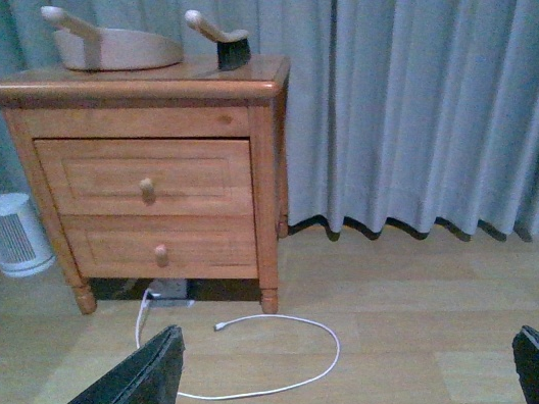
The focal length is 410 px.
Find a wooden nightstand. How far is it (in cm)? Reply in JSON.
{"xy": [154, 167], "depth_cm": 72.8}
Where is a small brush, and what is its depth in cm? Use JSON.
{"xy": [234, 53], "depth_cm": 78.4}
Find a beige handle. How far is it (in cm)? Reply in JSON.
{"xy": [161, 250], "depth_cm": 80.6}
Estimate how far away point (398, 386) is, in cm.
76.4
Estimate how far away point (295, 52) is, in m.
0.96
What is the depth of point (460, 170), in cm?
112.1
